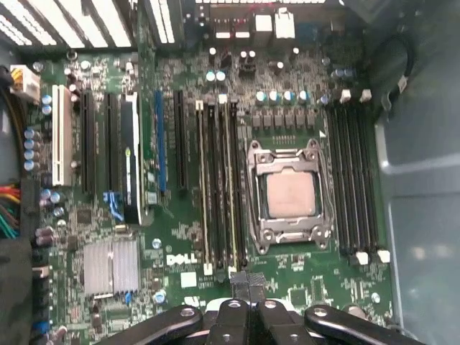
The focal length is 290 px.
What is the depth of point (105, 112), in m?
0.253
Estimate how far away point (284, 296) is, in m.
0.254
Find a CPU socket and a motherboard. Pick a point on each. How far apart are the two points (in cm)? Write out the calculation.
CPU socket: at (290, 204), depth ≈ 25.6 cm
Motherboard: at (198, 172), depth ≈ 25.7 cm
Gap in the image plane ≈ 8.7 cm
Depth gap = 25.7 − 25.6 = 0.1 cm
Total distance = √(gap in the image plane² + depth gap²) = √(8.7² + 0.1²) = 8.7 cm
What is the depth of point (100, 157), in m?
0.253
